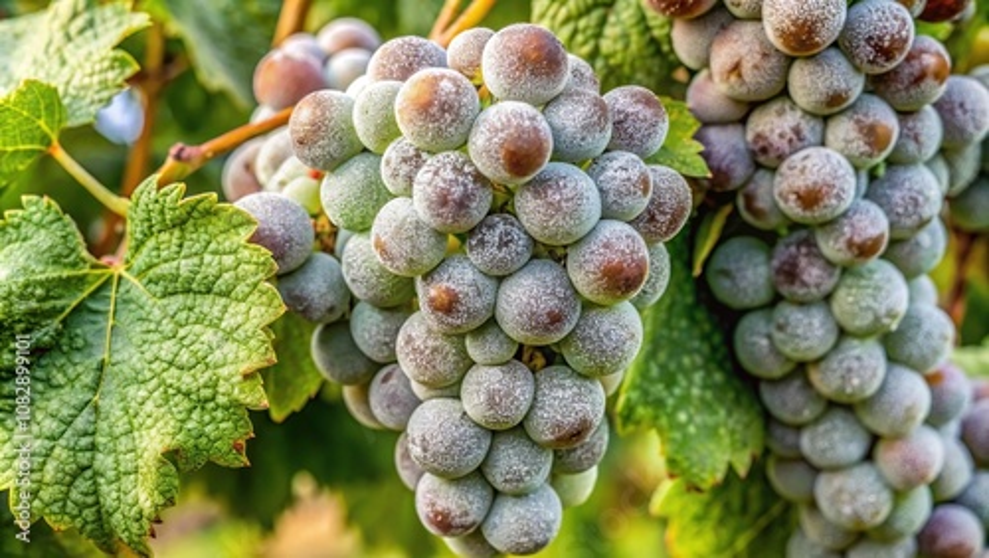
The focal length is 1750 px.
Of the pair the grape at (525, 64) and the grape leaf at (691, 384), the one farther out is the grape leaf.
The grape stem at (214, 147) lies at roughly 15 inches from the camera.
